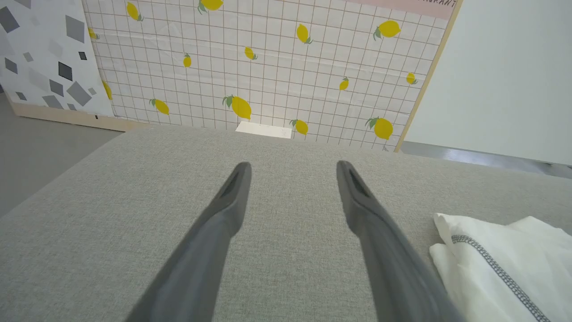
In terms of distance to the camera, between pixel (526,154) and the lemon-print grid panel located at (268,67) the larger belongs to pixel (526,154).
The distance from the camera to pixel (283,203) is 27 cm.
Pixel (153,178) and the lemon-print grid panel located at (268,67) sit about 65 cm from each other.
distance from pixel (41,66) to pixel (283,203) is roughly 126 cm
A straight line from pixel (526,154) to pixel (129,26) would be 194 cm long.
Of pixel (41,66) and pixel (153,178), the one farther from the camera is pixel (41,66).
Pixel (464,26) lies at a distance from pixel (79,115) of about 171 cm.
Pixel (129,26) appears at a camera distance of 78 cm.
